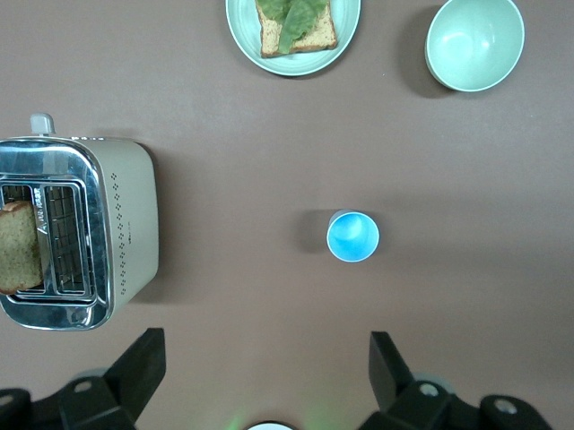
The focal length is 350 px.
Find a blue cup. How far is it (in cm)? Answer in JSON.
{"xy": [352, 232], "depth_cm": 59.4}
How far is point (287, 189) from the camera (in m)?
0.590
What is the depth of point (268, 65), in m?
0.537
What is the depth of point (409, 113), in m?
0.561
